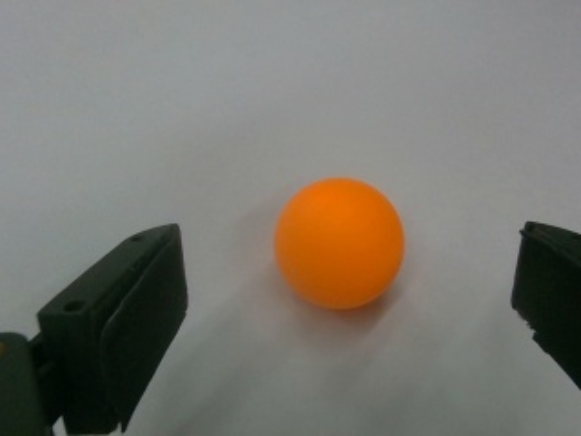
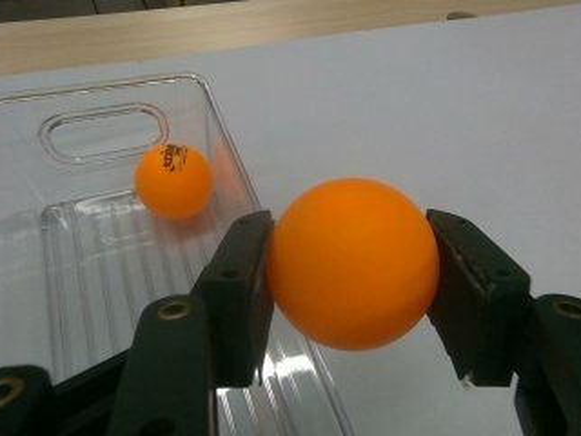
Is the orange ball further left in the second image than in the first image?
yes
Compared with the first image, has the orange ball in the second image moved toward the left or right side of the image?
left
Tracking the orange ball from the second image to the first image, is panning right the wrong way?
no
